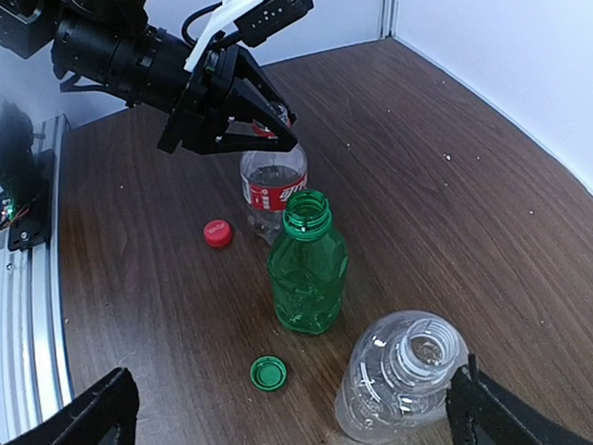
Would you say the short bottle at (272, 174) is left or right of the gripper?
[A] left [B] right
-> [A]
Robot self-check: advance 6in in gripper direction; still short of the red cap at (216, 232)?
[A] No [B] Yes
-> [B]
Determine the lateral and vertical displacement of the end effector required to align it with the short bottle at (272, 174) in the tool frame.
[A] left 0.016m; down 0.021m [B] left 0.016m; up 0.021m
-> [A]
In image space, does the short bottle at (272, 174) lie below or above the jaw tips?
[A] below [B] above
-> [B]
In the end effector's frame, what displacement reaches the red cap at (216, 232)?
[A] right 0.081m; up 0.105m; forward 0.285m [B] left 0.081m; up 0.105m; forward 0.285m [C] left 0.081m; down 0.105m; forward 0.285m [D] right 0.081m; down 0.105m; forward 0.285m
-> [C]
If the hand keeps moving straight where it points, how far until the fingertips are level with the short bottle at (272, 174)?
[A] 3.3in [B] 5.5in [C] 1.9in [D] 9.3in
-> [D]
